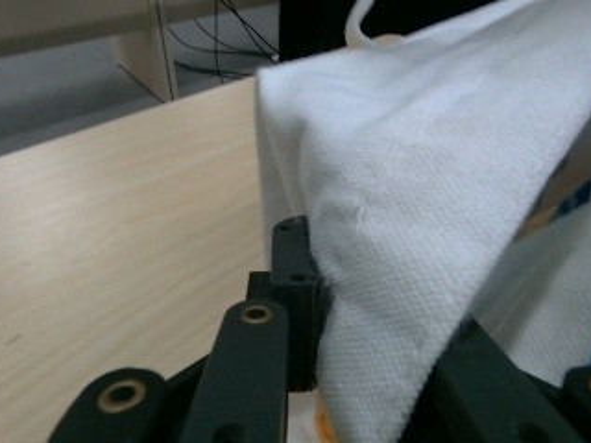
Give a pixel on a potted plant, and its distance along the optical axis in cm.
There isn't a potted plant in this view.

I'd like the distance from the camera to the white cloth at (414,229). No need to be exact.
8 cm or so.

Need depth of point (466,253) from the camera. No need to be exact.
That's 7 cm.

